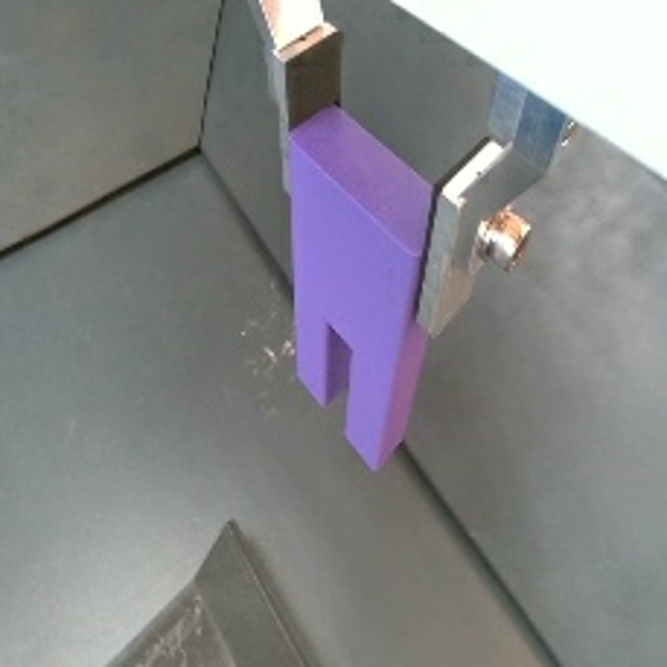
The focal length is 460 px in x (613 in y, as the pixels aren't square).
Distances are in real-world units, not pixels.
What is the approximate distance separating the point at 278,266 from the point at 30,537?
221 mm

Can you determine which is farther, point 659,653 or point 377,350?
point 659,653

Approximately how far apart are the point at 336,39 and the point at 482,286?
19.1 centimetres

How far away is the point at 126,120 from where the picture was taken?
38.8cm

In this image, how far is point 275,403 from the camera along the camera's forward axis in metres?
0.33

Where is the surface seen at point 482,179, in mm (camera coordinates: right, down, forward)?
(33, -26, 101)

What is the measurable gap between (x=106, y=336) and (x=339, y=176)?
0.27 metres

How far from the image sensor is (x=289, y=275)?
14.52 inches

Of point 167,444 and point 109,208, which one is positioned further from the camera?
point 109,208

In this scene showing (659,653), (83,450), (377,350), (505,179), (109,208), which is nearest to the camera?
(505,179)

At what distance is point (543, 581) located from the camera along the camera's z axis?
278 mm

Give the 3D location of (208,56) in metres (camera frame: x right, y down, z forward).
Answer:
(-0.115, -0.191, 0.415)

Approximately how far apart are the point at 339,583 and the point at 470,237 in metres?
0.23

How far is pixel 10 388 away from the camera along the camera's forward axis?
315 mm

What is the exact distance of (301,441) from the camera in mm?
324

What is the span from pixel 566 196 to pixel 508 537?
16.5 cm

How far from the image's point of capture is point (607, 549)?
0.863 feet

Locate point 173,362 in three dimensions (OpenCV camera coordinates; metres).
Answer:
(-0.118, 0.016, 0.338)

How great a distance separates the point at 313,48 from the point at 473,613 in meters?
0.27

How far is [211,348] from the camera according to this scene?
34.7 centimetres

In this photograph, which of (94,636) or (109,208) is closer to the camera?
(94,636)

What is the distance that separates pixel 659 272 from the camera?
255 mm

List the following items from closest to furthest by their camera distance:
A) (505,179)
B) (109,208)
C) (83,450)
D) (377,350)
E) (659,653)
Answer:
(505,179), (377,350), (659,653), (83,450), (109,208)
